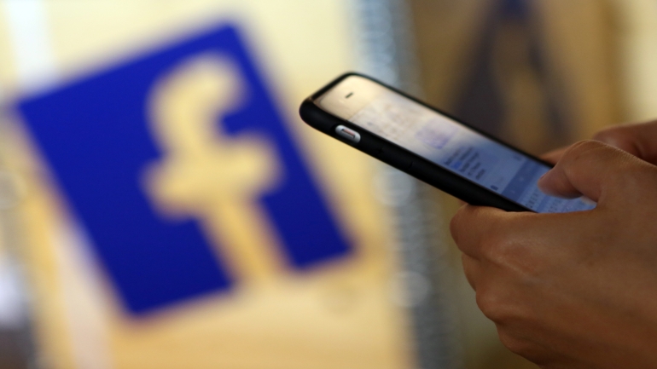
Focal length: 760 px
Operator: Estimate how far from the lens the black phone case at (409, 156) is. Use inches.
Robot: Roughly 10.7 in.
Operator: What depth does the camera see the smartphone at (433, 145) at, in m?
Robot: Roughly 0.292 m.
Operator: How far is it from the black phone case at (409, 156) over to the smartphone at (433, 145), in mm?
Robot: Roughly 23 mm.
